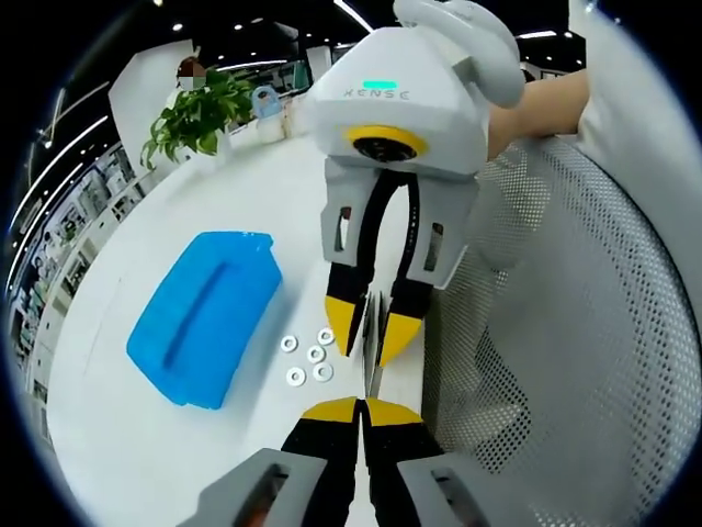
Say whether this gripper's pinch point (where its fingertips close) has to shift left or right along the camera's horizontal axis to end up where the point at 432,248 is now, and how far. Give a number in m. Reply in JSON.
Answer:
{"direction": "right", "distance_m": 0.034}

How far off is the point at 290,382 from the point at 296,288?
9.5cm

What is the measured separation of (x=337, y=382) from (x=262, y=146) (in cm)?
74.1

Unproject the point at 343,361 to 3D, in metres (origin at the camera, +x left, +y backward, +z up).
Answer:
(0.016, -0.174, -0.061)

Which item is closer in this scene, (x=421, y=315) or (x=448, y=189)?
(x=448, y=189)

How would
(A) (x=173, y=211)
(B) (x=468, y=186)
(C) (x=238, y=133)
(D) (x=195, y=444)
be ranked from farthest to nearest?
(C) (x=238, y=133)
(A) (x=173, y=211)
(D) (x=195, y=444)
(B) (x=468, y=186)

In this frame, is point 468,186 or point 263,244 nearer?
point 468,186

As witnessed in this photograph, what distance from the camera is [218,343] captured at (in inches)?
5.84

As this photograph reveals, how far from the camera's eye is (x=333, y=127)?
6.2 cm

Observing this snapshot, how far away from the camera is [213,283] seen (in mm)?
236

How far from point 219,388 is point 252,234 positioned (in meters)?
0.14

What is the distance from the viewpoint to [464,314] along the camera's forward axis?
0.21 metres

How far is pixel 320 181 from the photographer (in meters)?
0.36

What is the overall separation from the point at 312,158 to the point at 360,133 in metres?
0.46

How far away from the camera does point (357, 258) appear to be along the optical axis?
13.4 centimetres

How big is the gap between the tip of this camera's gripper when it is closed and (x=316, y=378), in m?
0.07

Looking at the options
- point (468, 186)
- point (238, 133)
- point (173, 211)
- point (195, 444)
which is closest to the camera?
point (468, 186)

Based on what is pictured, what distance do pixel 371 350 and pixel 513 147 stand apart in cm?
24.4

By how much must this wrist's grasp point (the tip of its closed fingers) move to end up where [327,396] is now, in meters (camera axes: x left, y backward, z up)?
(0.031, -0.042, -0.026)

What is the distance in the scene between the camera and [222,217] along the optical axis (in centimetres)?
33.7

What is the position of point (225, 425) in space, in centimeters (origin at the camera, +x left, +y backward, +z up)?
(11.6, -14.1, -11.8)

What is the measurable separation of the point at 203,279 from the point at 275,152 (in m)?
0.46

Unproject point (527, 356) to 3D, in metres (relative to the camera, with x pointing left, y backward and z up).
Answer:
(-0.126, -0.141, -0.056)

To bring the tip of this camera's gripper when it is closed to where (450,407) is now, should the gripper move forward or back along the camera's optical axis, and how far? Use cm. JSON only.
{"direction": "forward", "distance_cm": 4.7}

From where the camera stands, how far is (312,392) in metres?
0.16

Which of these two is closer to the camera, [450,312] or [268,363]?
[268,363]

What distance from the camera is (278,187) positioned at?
0.37 meters
